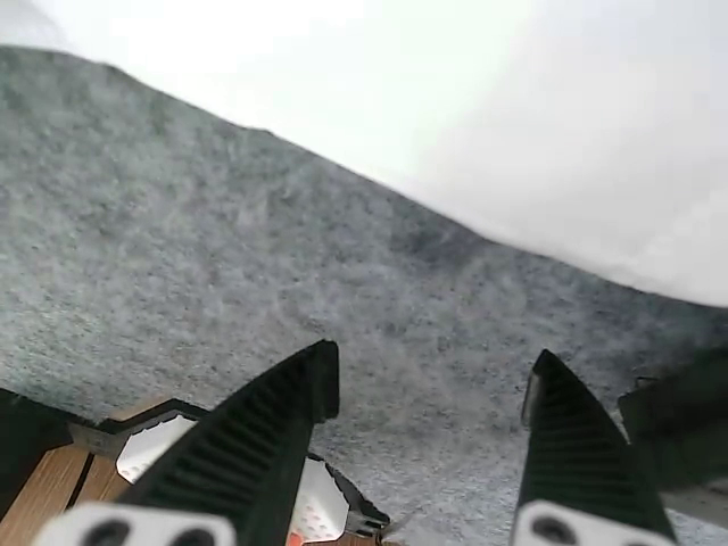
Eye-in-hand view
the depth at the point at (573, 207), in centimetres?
10.7 cm, roughly.

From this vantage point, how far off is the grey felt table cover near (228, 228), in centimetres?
Around 13.2 cm.

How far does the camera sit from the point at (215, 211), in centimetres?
Roughly 12.9 cm from the viewpoint.

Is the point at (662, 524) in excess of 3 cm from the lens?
Yes.

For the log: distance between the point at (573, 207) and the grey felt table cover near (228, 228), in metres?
Roughly 0.083 m.

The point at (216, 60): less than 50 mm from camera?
No.

